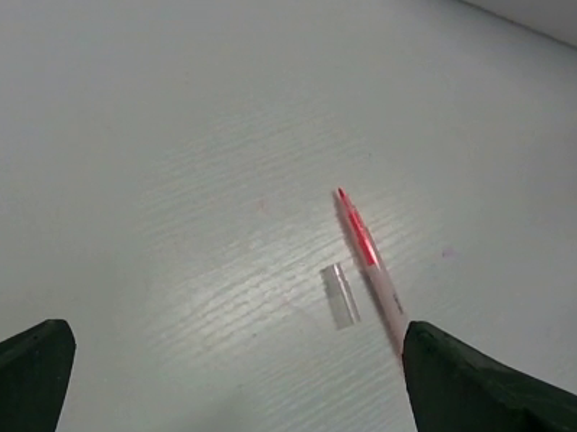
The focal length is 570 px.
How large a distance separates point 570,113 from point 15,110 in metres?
0.330

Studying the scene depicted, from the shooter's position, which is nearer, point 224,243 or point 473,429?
point 473,429

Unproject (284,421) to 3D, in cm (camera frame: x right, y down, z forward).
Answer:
(-0.2, 10.0, 26.8)

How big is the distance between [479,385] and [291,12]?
0.930ft

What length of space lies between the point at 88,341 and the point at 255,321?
0.080 m

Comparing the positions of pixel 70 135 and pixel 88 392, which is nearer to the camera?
pixel 88 392

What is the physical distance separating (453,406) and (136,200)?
0.676 feet

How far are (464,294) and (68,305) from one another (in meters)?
0.209

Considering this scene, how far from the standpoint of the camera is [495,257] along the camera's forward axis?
0.328m

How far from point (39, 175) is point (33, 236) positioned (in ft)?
0.100

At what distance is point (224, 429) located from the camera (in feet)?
0.849

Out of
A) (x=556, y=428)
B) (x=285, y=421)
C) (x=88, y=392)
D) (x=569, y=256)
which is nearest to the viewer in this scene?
(x=556, y=428)

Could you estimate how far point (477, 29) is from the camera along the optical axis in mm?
375

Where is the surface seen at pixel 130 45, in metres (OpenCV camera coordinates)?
(-0.084, -0.090, 0.305)

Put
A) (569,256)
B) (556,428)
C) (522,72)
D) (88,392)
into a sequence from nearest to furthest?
(556,428) < (88,392) < (569,256) < (522,72)

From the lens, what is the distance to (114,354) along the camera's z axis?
255 millimetres

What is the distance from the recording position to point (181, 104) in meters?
0.303

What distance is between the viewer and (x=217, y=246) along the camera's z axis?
0.285 meters

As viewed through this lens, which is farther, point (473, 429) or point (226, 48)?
point (226, 48)

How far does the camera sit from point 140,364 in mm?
257

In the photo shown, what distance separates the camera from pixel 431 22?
36.6cm

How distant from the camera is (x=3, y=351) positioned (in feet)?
0.373

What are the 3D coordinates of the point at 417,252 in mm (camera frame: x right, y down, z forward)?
(71, 21, 316)
